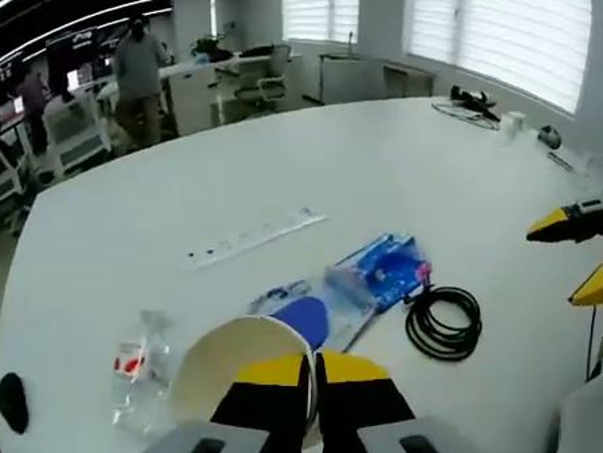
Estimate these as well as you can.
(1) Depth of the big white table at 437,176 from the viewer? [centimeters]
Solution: Depth: 66.6 cm.
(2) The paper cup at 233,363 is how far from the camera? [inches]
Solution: Roughly 4.8 in.
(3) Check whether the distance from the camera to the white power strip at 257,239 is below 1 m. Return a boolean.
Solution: true
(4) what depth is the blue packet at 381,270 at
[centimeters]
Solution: It's about 41.2 cm away.
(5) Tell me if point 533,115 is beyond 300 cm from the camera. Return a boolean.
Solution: false
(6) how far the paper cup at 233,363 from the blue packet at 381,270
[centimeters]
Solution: ~32.8 cm
